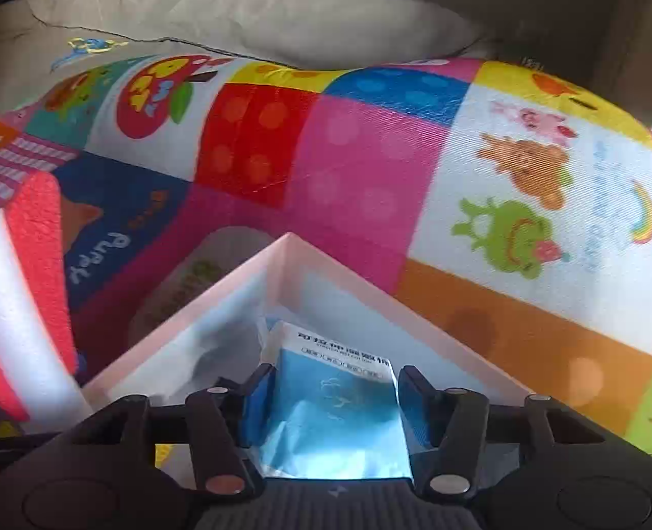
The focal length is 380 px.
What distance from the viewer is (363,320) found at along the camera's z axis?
0.719 feet

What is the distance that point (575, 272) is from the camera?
0.677 ft

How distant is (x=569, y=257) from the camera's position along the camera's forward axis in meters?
0.208

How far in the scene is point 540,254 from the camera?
215mm

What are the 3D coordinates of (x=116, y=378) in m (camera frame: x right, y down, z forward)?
(-0.095, 0.050, 0.147)

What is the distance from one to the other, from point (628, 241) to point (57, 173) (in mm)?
536

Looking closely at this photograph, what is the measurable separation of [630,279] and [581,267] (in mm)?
41

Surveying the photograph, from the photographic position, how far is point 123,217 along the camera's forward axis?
0.309 metres

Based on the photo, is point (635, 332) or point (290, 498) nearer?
point (290, 498)

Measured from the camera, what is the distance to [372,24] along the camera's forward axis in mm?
736

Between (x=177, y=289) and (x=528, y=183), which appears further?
(x=177, y=289)

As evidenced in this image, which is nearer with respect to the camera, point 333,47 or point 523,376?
point 523,376

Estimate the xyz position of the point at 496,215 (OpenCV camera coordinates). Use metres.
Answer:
(0.109, -0.033, 0.224)

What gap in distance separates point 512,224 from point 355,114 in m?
0.132

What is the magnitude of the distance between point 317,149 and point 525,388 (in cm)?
20.6

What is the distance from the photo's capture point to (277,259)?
8.88 inches

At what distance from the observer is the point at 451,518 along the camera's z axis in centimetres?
4.7
